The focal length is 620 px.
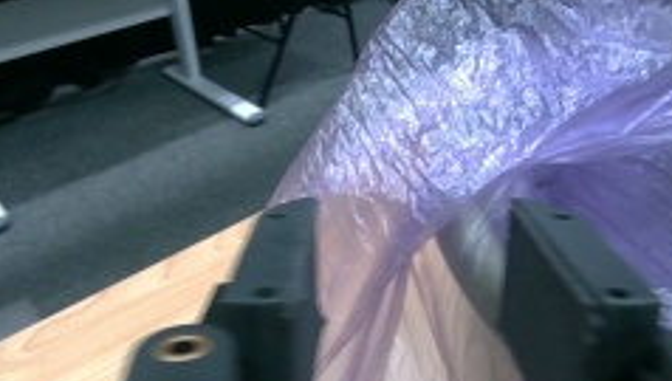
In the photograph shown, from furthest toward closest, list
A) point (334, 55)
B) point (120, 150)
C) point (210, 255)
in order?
1. point (334, 55)
2. point (120, 150)
3. point (210, 255)

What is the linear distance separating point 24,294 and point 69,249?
0.154 m

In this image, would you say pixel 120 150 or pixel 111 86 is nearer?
pixel 120 150

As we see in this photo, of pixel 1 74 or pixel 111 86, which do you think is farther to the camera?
pixel 111 86

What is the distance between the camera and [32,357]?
35.5 centimetres

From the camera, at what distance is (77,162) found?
68.71 inches

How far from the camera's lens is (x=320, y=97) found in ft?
6.725

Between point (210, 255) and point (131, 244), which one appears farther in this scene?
point (131, 244)

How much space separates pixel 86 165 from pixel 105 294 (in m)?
1.450

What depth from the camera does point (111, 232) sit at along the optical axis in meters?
1.488

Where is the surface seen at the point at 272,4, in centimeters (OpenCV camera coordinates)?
(-23.1, -68.5, 235.0)

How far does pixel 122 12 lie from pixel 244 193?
2.354 feet

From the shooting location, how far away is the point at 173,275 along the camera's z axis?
41.2cm

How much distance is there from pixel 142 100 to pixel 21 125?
36.5cm

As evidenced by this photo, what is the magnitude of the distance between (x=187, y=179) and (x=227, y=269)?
1298mm

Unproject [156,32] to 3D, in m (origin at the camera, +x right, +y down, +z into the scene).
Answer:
(-0.613, -0.539, 2.190)

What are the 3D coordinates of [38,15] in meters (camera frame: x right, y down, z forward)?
(-0.811, -0.474, 1.752)

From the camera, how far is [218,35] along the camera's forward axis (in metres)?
2.282

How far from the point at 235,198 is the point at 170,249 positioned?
0.763 ft

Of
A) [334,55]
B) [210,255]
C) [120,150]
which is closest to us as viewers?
[210,255]

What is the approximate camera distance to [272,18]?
238.3 cm

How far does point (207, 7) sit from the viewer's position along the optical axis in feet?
7.144

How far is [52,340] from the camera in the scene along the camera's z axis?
0.365 metres
